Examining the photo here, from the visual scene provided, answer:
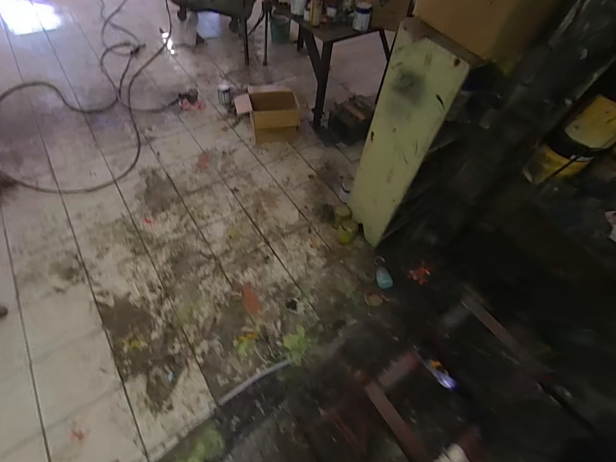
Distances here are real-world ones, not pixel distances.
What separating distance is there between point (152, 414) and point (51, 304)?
80.8 centimetres

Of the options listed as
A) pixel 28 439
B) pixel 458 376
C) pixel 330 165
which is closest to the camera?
pixel 28 439

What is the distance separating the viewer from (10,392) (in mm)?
1308

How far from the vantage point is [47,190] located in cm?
204.6

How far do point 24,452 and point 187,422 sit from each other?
617mm

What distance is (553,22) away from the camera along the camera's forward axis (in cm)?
97.8

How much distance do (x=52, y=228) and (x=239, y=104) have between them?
1555 millimetres

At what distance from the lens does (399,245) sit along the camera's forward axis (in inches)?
74.73

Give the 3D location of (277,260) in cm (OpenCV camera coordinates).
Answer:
(-18.4, 18.2, 181.2)

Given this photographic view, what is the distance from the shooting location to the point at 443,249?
1770mm

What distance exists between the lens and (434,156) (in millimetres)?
1668

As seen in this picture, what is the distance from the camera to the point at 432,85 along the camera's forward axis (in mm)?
1103

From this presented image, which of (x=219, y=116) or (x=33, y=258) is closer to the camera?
(x=33, y=258)

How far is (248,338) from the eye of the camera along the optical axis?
4.986 ft

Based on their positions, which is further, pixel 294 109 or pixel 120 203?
pixel 294 109

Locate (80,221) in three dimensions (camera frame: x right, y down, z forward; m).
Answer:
(-1.449, -0.058, 1.907)

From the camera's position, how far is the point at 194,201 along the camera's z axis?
6.744 ft

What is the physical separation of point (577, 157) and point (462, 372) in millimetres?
1112

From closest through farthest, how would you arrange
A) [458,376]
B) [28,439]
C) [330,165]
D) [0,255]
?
[28,439]
[458,376]
[0,255]
[330,165]

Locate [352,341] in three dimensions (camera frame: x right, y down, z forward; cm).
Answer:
(23.2, 57.0, 154.4)

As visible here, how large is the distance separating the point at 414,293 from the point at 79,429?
5.666ft

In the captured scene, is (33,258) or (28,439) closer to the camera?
(28,439)

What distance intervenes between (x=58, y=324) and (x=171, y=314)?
1.741ft
